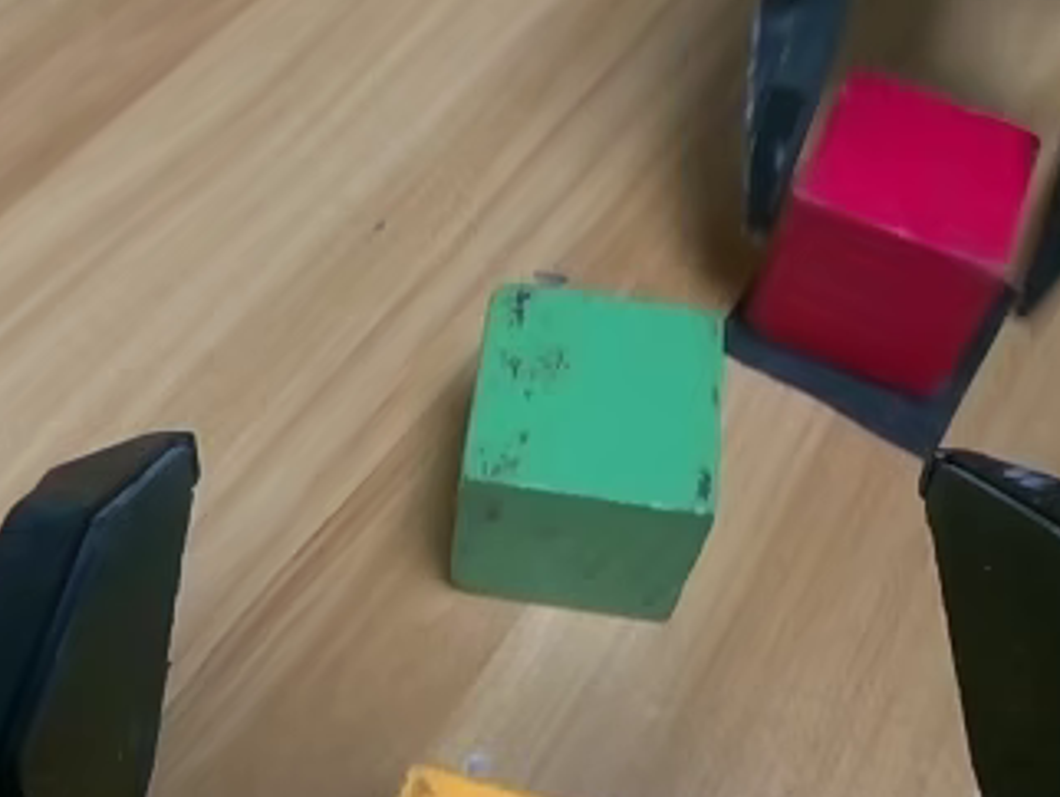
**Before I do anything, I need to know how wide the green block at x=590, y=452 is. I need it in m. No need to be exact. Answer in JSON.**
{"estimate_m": 0.04}

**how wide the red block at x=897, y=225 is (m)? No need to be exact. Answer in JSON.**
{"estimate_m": 0.04}

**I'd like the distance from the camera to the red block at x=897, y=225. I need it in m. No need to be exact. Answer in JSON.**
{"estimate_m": 0.23}

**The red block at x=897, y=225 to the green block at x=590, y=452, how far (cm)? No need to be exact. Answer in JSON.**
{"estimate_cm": 7}

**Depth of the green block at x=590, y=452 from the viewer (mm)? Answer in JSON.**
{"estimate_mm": 198}

